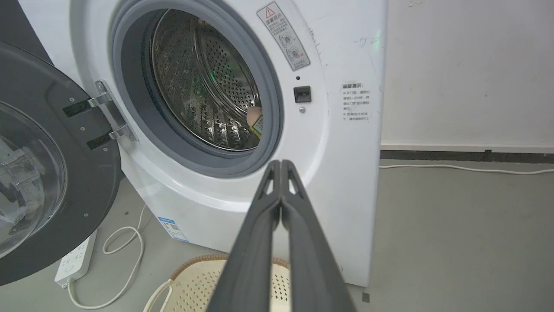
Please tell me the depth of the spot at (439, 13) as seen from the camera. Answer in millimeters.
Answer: 573
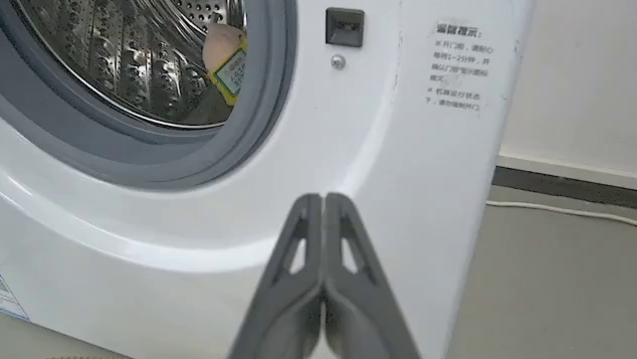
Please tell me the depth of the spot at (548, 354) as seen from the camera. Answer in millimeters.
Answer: 658
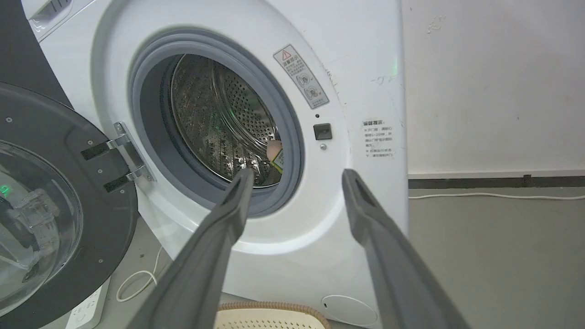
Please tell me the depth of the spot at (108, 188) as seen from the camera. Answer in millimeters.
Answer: 436
